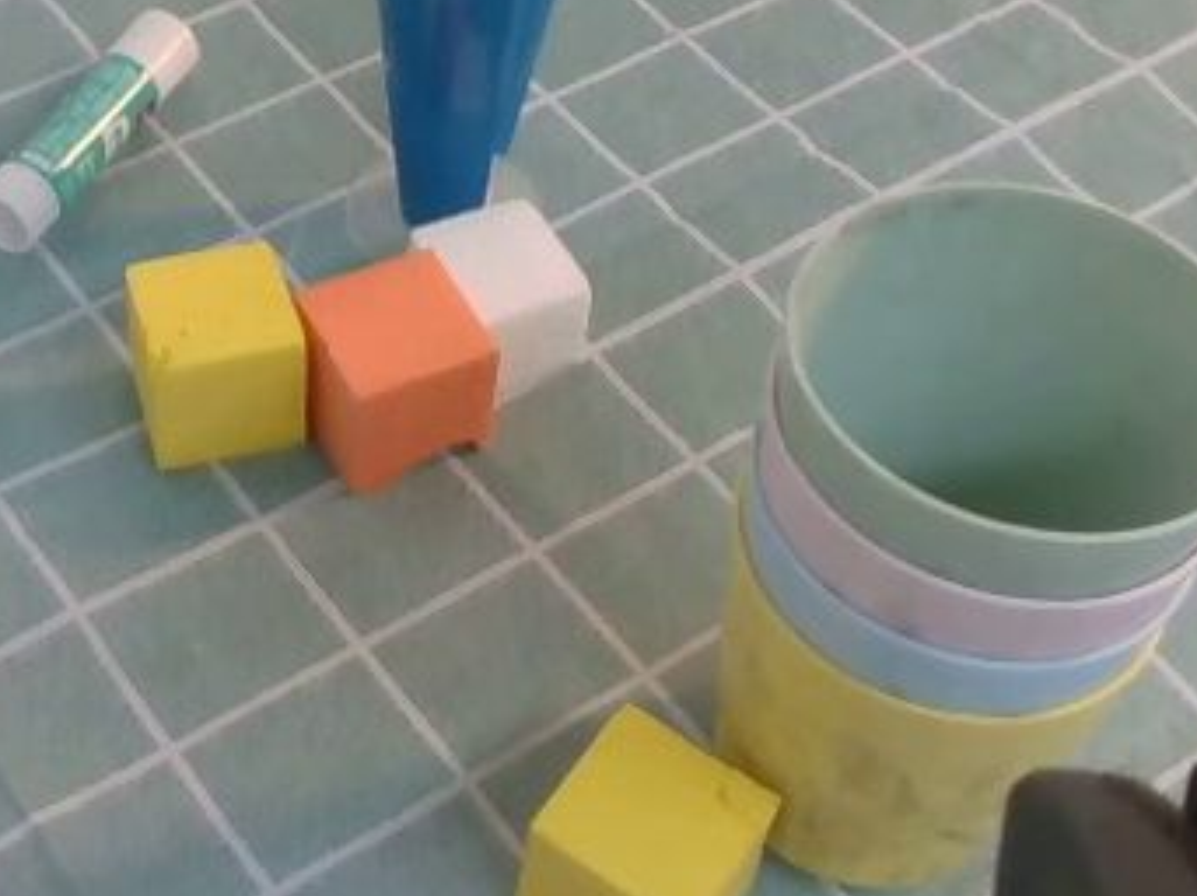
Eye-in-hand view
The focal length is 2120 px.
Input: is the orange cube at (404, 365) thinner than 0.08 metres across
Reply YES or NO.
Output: YES
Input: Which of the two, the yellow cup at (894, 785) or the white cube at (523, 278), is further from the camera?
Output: The white cube is deeper.
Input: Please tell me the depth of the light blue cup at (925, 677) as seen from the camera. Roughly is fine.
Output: It's about 35 centimetres away.
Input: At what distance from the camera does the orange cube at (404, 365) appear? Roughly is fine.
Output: I'd estimate 46 centimetres.
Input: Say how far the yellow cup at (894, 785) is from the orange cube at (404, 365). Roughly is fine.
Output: About 14 centimetres.
